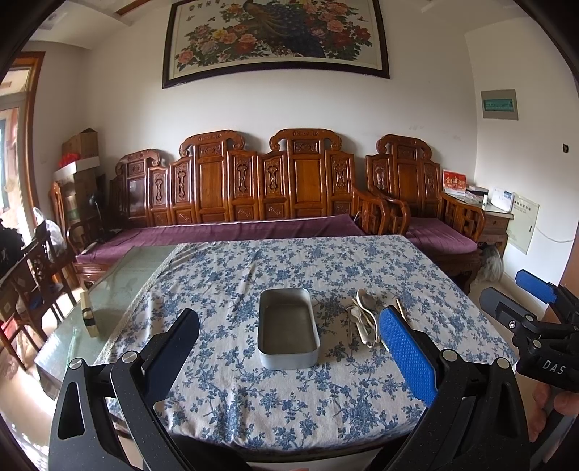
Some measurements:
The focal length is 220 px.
range to the spot at pixel (353, 168):
1.5m
farther item, the spot at pixel (218, 353) vs the spot at pixel (253, 161):
the spot at pixel (253, 161)
the spot at pixel (325, 195) vs the spot at pixel (311, 314) closest:
the spot at pixel (311, 314)
viewer distance to the spot at pixel (348, 297):
0.6m
the spot at pixel (143, 215) distance to camera:
1.5m
